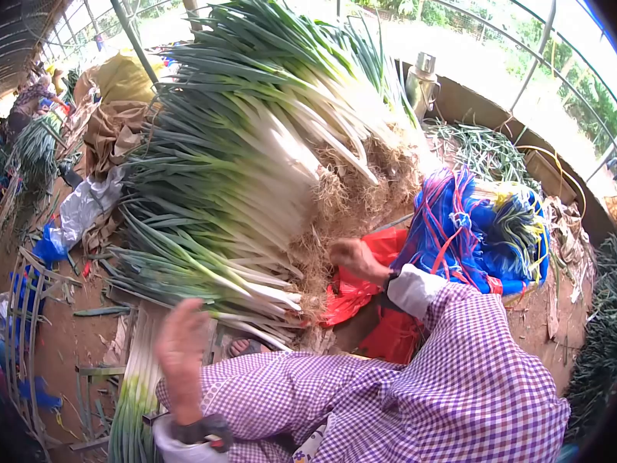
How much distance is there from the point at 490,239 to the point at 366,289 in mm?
566

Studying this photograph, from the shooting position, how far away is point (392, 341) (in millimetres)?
783

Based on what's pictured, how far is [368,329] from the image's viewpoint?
0.801m

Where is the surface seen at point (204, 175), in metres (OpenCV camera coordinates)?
(-0.365, -0.197, 0.762)

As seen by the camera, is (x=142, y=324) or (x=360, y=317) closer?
(x=142, y=324)

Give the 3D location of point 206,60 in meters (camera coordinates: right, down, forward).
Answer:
(-0.339, -0.581, 0.598)

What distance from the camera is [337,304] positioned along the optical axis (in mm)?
822

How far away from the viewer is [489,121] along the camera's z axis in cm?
100.2

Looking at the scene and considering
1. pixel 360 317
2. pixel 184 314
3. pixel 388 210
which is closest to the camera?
pixel 184 314

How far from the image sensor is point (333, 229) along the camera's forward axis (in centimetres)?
74.0

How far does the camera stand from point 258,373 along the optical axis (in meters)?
0.393

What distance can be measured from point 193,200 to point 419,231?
2.602ft

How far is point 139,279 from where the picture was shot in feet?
2.533

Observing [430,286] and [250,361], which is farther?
[250,361]

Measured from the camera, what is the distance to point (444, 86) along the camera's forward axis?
36.82 inches

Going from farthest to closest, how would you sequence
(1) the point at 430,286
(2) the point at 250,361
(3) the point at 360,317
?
1. (3) the point at 360,317
2. (2) the point at 250,361
3. (1) the point at 430,286

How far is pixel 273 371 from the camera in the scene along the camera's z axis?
0.420 m

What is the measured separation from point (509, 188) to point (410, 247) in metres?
0.557

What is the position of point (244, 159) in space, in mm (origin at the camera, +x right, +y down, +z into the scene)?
(-204, -232, 724)

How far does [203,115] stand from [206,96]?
0.266ft

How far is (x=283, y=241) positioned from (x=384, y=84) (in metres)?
0.797

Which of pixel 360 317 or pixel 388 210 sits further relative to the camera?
pixel 388 210

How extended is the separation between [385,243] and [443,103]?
946 millimetres
